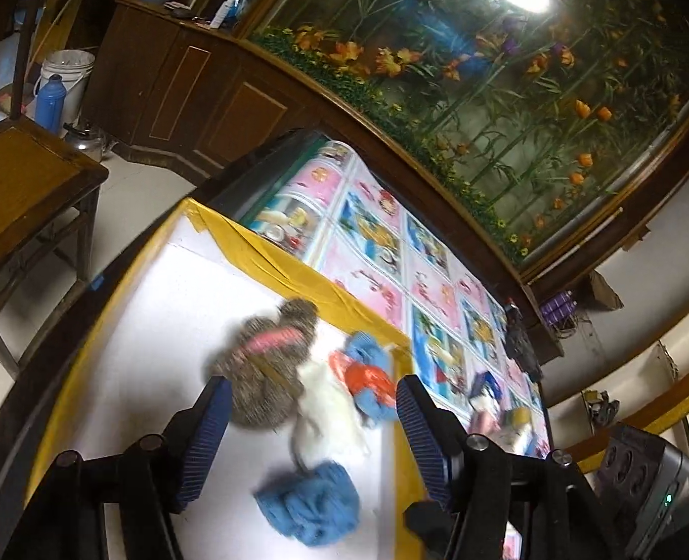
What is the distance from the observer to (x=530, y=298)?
5.043ft

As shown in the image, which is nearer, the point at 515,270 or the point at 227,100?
the point at 227,100

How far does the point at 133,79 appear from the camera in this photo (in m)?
0.912

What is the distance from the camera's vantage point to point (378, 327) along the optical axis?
269 mm

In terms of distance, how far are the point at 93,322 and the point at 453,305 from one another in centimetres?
53.2

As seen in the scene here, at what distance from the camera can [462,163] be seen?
52.11 inches

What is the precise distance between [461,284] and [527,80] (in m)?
1.108

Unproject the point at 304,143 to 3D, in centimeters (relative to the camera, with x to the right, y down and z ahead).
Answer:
(-6.5, -23.7, 50.5)

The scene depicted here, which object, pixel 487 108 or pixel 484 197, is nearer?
pixel 487 108

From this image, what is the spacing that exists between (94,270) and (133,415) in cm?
100.0

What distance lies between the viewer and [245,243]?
0.685ft

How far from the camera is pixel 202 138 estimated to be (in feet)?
4.099

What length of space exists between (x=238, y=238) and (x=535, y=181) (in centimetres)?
159.2

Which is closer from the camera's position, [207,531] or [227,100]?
[207,531]

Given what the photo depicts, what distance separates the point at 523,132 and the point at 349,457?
60.24 inches

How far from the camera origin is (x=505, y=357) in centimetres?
62.0

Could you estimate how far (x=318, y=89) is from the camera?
108.7 centimetres

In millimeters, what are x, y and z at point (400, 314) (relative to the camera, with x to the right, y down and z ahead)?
(72, 44, 394)

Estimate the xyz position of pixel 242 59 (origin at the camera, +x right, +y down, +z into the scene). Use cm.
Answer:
(-39.3, -92.4, 101.0)

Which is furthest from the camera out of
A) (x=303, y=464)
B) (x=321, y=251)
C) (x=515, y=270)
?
(x=515, y=270)

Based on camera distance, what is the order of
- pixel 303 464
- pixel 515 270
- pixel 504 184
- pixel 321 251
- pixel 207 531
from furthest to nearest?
1. pixel 515 270
2. pixel 504 184
3. pixel 321 251
4. pixel 303 464
5. pixel 207 531

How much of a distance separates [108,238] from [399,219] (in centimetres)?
101.4

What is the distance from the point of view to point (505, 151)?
4.117ft
